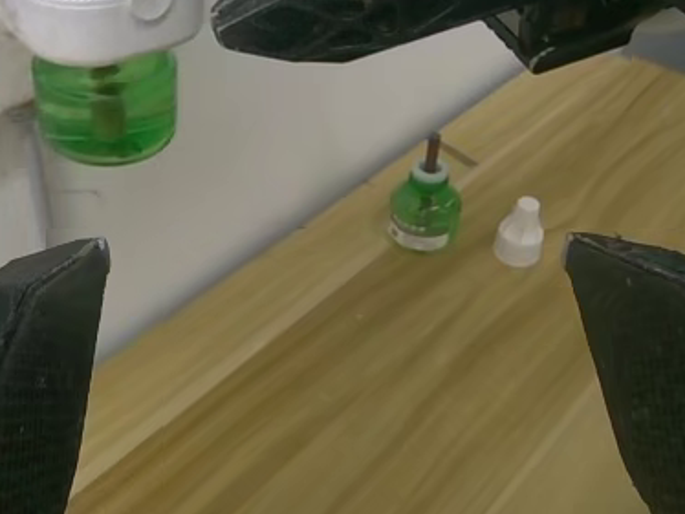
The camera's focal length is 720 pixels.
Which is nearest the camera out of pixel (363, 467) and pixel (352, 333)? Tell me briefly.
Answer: It's pixel (363, 467).
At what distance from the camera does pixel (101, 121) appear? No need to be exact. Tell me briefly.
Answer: It's about 20 cm away.
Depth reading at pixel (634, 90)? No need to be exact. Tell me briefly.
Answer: It's 60 cm away.
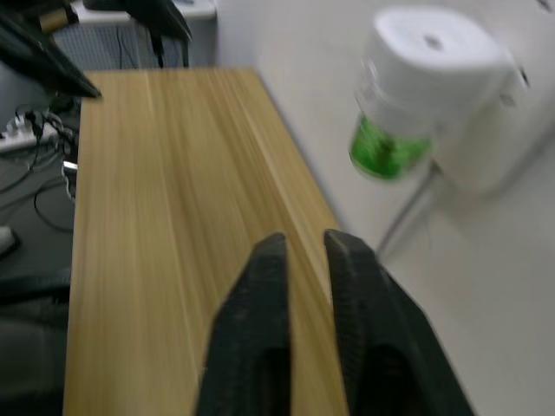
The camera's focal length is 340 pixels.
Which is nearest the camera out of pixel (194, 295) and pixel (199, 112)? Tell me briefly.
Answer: It's pixel (194, 295).
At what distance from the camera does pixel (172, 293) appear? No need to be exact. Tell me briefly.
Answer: It's about 33 cm away.
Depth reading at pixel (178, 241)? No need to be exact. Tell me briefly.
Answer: It's 37 cm away.
